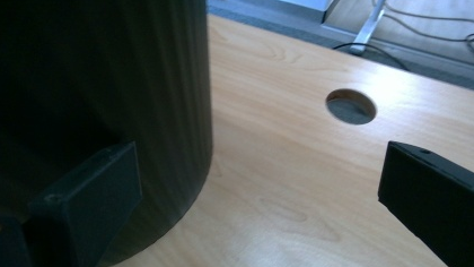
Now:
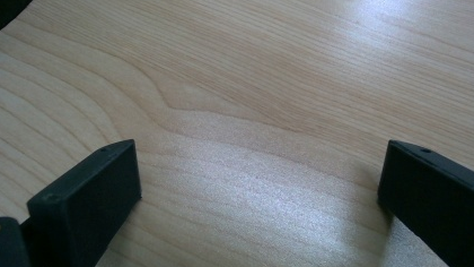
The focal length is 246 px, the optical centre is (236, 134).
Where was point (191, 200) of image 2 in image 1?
out of view
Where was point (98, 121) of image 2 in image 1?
out of view
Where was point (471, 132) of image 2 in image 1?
out of view
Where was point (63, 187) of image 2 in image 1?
on the gripper
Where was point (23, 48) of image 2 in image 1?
out of view
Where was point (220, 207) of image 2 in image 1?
out of view
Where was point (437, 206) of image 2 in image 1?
on the gripper
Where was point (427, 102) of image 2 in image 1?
out of view
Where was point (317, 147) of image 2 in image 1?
out of view
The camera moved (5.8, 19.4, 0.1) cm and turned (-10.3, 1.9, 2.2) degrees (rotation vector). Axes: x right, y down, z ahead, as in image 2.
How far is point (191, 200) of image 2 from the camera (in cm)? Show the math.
Same point in image 1: out of view, so can't triangulate
Depth ≈ 9.6 cm
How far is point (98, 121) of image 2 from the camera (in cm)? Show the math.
Same point in image 1: out of view, so can't triangulate
Depth ≈ 11.2 cm
